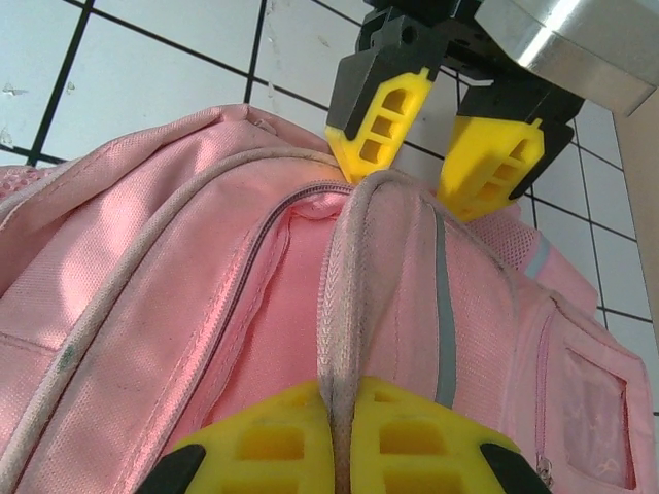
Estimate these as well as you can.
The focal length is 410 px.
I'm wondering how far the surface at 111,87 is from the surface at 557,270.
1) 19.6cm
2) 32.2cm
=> 2)
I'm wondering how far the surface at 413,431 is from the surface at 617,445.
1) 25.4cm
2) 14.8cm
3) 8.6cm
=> 1)
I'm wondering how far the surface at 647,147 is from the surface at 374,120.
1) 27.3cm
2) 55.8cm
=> 2)
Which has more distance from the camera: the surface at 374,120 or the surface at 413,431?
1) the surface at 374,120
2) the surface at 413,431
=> 1)
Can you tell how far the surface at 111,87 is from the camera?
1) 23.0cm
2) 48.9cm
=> 1)
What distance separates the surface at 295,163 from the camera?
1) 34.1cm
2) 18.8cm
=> 2)
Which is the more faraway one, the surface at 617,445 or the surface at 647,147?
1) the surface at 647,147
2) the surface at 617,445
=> 1)
